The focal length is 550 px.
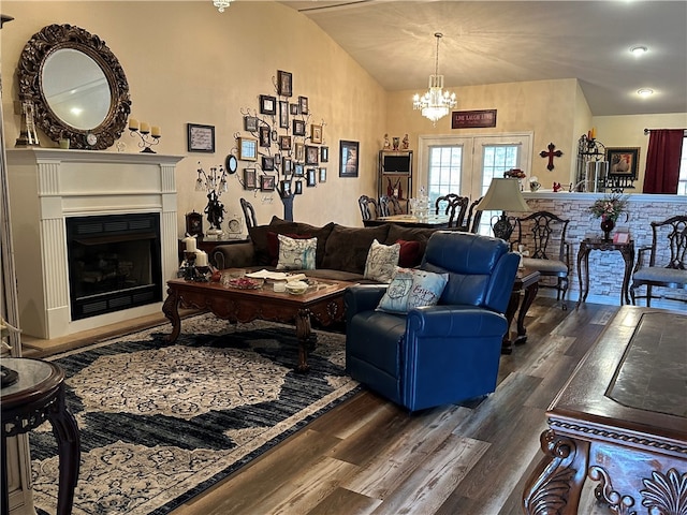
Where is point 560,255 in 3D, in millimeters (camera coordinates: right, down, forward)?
(2571, -19, 6504)

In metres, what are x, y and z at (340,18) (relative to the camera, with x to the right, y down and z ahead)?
(-0.04, -3.41, 7.84)

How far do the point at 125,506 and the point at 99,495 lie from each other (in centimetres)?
17

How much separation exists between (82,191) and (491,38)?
222 inches

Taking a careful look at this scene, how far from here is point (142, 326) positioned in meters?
5.07

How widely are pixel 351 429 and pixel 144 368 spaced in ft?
5.61

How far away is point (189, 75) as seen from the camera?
628 centimetres

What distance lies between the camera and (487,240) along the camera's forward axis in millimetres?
3578

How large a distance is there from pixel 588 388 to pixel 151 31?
18.9ft

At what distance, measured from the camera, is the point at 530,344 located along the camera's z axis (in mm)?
4684

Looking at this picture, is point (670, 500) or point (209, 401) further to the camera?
point (209, 401)

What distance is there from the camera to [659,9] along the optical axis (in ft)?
20.2

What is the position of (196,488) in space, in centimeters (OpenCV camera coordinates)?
(-64, 101, 241)

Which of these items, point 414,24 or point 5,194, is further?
point 414,24

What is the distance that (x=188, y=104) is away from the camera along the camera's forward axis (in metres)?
6.32

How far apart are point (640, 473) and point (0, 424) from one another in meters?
1.61

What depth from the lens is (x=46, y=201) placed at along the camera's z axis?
4594mm

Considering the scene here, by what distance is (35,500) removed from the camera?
2.31 meters

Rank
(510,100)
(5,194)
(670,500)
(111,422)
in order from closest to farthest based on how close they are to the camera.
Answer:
(670,500), (5,194), (111,422), (510,100)

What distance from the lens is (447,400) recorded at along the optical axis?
129 inches

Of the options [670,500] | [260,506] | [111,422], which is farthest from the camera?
[111,422]

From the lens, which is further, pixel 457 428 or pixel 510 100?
pixel 510 100

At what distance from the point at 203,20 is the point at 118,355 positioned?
13.5 ft
